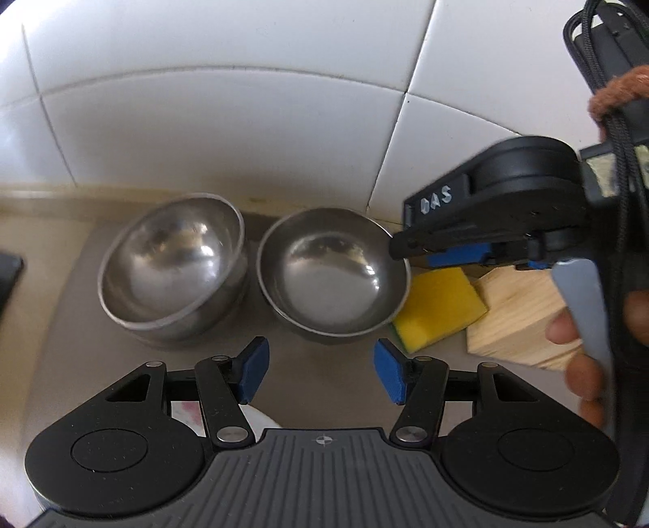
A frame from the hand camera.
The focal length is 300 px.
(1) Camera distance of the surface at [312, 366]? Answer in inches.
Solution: 7.9 inches.
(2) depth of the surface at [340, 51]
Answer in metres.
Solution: 0.131 metres.
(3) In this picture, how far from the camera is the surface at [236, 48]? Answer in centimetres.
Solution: 12.9 centimetres.
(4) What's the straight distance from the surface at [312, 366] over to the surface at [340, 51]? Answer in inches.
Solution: 7.8 inches.
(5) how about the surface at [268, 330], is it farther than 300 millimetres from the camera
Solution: No.
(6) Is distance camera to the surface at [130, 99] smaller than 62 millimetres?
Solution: No.
